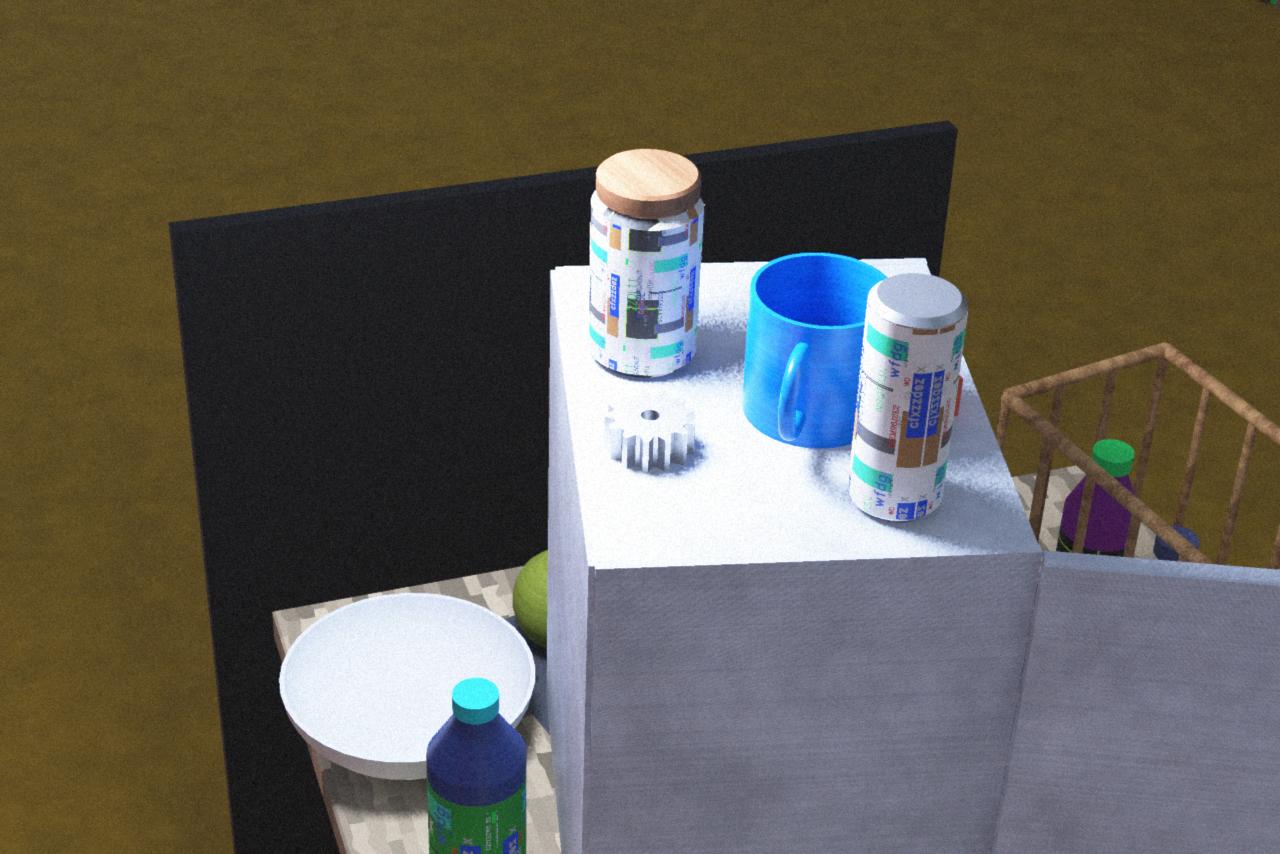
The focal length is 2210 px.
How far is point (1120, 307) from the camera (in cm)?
384.4
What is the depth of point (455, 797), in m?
1.41
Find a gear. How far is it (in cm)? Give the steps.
Position in the image: (649, 430)
Opposite edges: (604, 430), (694, 430)
Size in the image = 694 − 604 = 90 px
True size ≈ 5.1 cm
Depth = focal length × true size ÷ size in the image = 2210 × 5.1 ÷ 90 = 125.2 cm
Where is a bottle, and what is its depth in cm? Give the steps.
Position in the image: (476, 777)
Opposite edges: (426, 765), (526, 765)
Size in the image = 526 − 426 = 100 px
True size ≈ 6.4 cm
Depth = focal length × true size ÷ size in the image = 2210 × 6.4 ÷ 100 = 141.4 cm
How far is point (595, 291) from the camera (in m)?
1.31
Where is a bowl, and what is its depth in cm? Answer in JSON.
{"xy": [397, 677], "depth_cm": 165.3}
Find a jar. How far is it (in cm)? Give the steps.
Position in the image: (645, 262)
Opposite edges: (642, 377), (649, 149)
Size in the image = √((649 − 642)² + (377 − 149)²) = 228 px
True size ≈ 13.6 cm
Depth = focal length × true size ÷ size in the image = 2210 × 13.6 ÷ 228 = 131.8 cm
